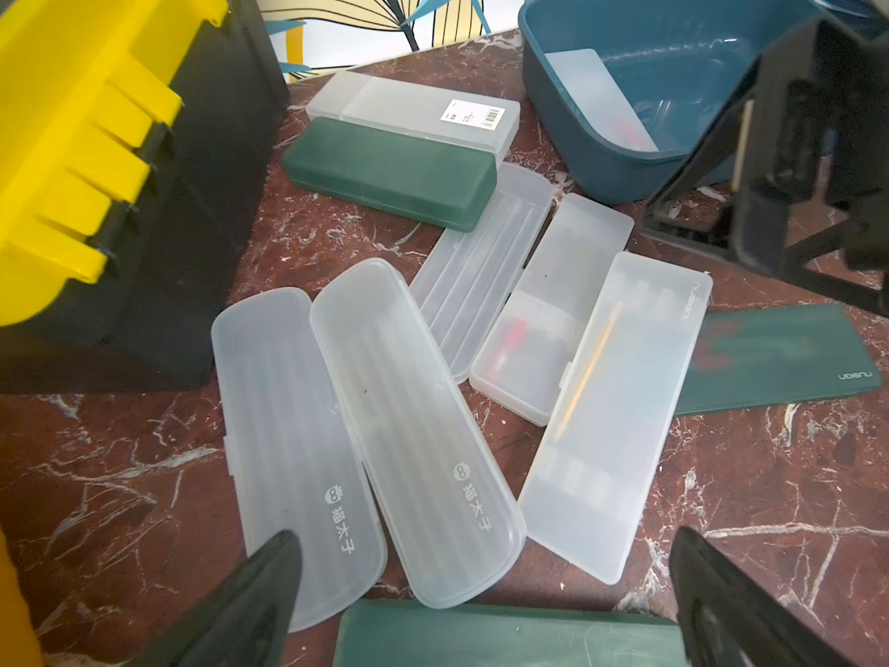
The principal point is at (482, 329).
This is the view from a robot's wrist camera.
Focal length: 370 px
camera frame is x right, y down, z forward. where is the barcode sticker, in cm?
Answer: (-0.9, -19.6, 36.3)
